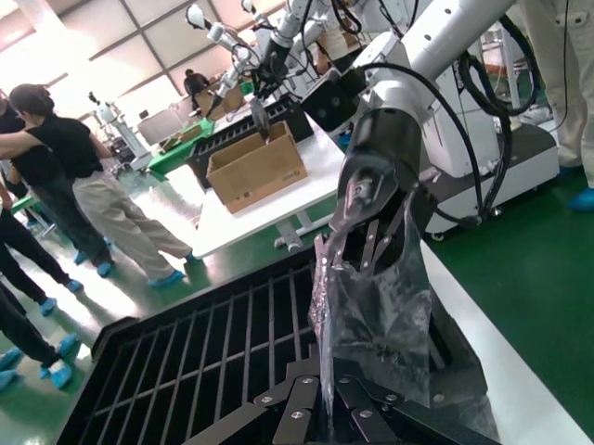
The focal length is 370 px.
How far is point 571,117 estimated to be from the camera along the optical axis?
154.4 centimetres

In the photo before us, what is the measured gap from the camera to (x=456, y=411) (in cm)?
35.2

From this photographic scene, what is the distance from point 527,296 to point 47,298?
11.882 ft

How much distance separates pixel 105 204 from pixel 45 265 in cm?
139.6

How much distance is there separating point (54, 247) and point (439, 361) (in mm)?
5548

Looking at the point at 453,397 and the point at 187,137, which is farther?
the point at 187,137

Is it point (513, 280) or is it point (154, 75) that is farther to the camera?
point (154, 75)

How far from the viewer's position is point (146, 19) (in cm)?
637.3

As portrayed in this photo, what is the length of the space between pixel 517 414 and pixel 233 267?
2.238 m

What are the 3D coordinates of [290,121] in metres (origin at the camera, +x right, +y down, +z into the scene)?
(-0.018, -0.427, 1.574)

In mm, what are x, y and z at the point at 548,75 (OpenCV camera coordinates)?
(1060, -609, 1509)

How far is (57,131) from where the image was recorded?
223.9 centimetres

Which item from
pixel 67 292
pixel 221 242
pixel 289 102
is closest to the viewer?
pixel 221 242

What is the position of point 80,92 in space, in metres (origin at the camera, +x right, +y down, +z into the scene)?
(-3.881, -2.322, 6.508)

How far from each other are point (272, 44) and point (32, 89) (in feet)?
6.056

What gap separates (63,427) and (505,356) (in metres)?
0.629

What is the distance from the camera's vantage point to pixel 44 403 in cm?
214.7

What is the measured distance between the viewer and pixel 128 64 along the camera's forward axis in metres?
6.586

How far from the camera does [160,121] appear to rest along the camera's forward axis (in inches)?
266.86

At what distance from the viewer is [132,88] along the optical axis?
267.13 inches

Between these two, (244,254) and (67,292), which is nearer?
(244,254)

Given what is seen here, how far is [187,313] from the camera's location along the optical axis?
663mm

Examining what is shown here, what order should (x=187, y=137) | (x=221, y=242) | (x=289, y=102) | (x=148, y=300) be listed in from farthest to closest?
(x=187, y=137) → (x=148, y=300) → (x=289, y=102) → (x=221, y=242)
